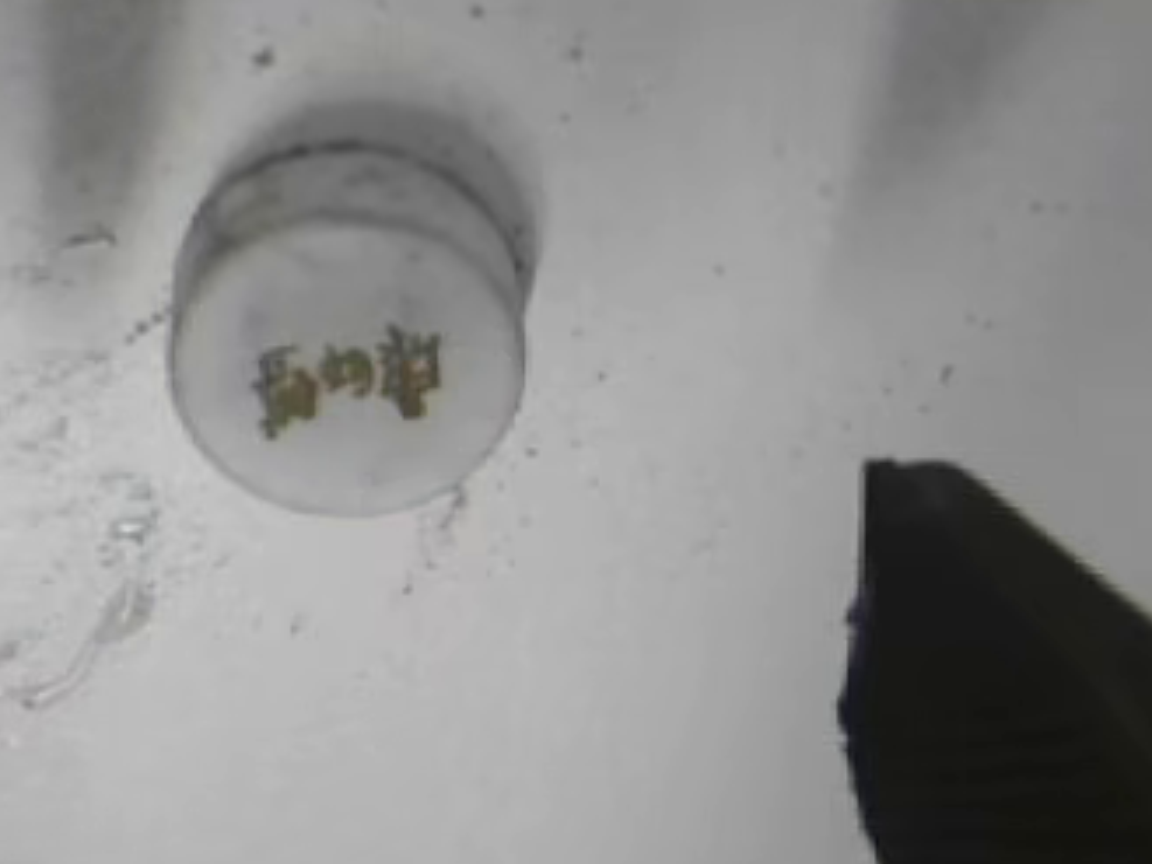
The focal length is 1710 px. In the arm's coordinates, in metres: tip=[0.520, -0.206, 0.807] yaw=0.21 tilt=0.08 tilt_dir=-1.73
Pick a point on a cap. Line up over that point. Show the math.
Cap: at (351, 369)
Spot straight below the gripper: (425, 444)
Gap right in the picture ≈ -0.006 m
Gap up in the picture ≈ 0.007 m
Picture right, in the arm's axes = (cos(yaw), sin(yaw)) = (cos(0.21), sin(0.21)) = (0.978, 0.208)
Picture up, in the arm's axes = (-sin(yaw), cos(yaw)) = (-0.208, 0.978)
Move = gap right × picture right + gap up × picture up = -0.006 × (0.978, 0.208) + 0.007 × (-0.208, 0.978) = (-0.007, 0.006) m
Goal = tip + move = (0.520, -0.206) + (-0.007, 0.006) = (0.513, -0.200) m
Length of the move = √((-0.007)² + 0.006²) = 0.009 m
Lined up before moving (within 0.02 m)? 0.009 < 0.02, so yes
